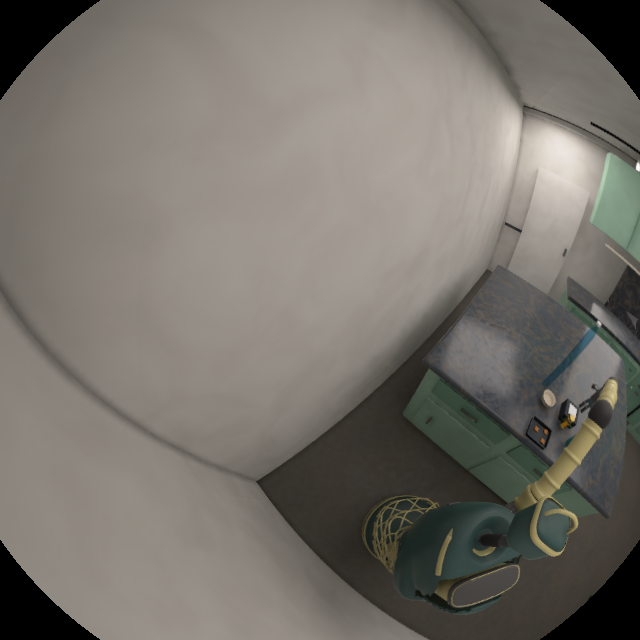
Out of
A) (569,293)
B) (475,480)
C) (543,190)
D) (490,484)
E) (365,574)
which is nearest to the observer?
(365,574)

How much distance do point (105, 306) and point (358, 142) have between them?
2.625 feet

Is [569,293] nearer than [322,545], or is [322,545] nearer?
[322,545]

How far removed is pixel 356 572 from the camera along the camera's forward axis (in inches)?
38.65

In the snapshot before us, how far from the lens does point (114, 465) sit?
1.082ft

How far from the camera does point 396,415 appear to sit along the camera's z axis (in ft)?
6.296

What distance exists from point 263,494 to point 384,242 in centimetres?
191.1

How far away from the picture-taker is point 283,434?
1328 mm

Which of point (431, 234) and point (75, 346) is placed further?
point (431, 234)

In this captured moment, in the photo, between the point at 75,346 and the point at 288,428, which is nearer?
the point at 75,346

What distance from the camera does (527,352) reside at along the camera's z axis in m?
1.203

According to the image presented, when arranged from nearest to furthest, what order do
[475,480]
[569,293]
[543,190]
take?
1. [475,480]
2. [569,293]
3. [543,190]

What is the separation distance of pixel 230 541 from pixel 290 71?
1408mm

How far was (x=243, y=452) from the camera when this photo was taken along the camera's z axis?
113.3cm

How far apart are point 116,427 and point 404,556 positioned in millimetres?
1138

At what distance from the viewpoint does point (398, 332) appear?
5.403 feet

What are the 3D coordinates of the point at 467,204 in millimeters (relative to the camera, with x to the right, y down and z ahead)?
(1095, -857, 1348)

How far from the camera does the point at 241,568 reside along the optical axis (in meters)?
0.418

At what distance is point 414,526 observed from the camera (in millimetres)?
666

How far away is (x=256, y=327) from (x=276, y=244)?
0.269 m

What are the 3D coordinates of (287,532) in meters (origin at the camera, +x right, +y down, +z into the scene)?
(-0.221, 1.448, 1.118)

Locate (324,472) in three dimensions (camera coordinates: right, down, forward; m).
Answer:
(0.036, 1.234, 1.617)

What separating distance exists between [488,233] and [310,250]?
2.832 m
